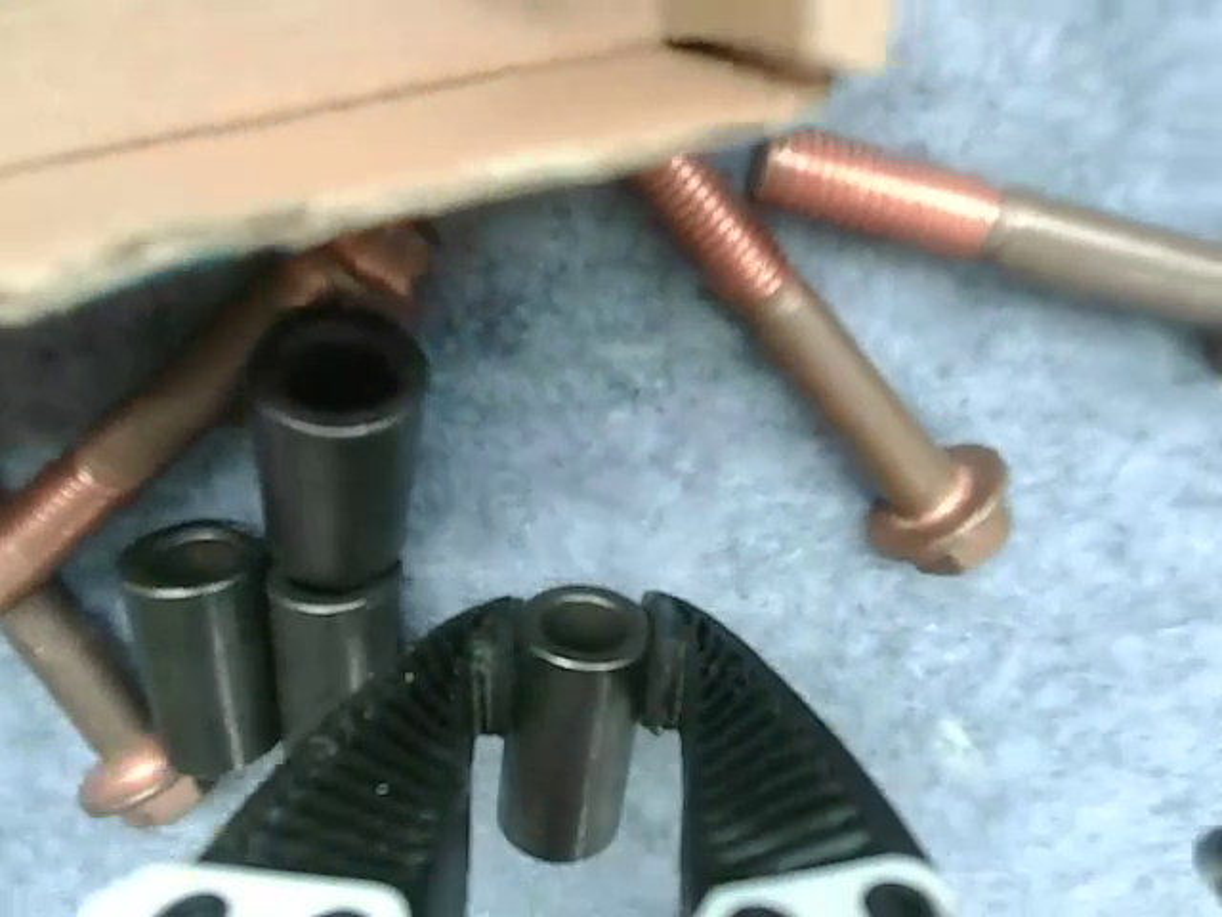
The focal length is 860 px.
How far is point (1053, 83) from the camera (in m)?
0.10
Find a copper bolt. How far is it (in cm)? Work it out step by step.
Pixel: (940, 516)
Edges: (676, 239), (990, 554)
Span in pixels = √((990 - 676)² + (554 - 239)²) = 445 px
Real span ≈ 5.8 cm
Distance = focal length · real span / span in pixels = 860 · 5.8 / 445 = 11.2 cm
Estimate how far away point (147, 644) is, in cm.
11.3
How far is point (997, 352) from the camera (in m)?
0.12
